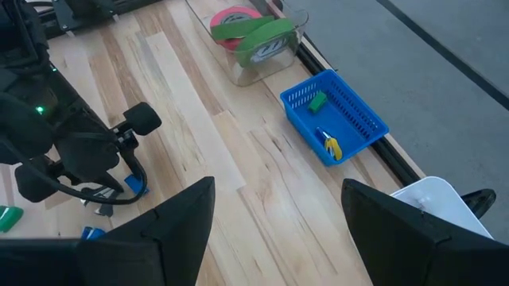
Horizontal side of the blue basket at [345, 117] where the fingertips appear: left
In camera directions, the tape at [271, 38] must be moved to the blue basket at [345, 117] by 0.139 meters right, 0.128 meters down and 0.045 meters forward.
